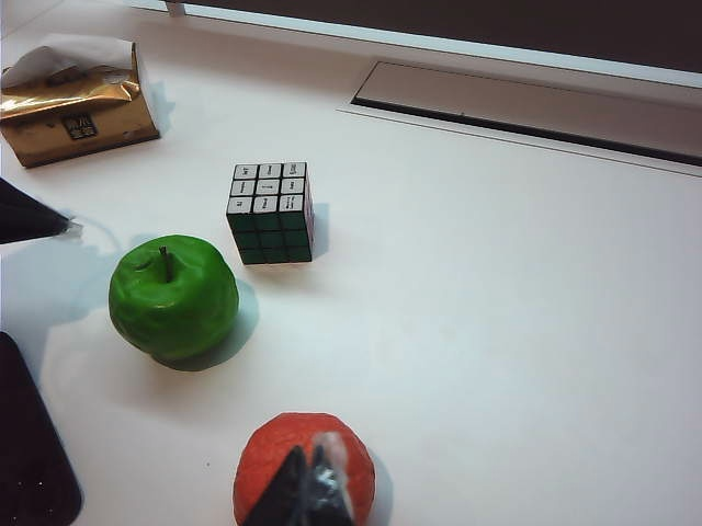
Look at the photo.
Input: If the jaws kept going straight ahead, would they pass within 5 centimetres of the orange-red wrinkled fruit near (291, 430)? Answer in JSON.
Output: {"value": false}
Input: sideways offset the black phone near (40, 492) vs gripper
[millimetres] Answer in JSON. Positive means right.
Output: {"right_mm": -178}
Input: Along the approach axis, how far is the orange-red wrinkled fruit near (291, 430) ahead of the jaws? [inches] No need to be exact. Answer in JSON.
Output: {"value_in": 4}
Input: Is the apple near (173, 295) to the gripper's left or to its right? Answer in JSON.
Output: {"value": "left"}
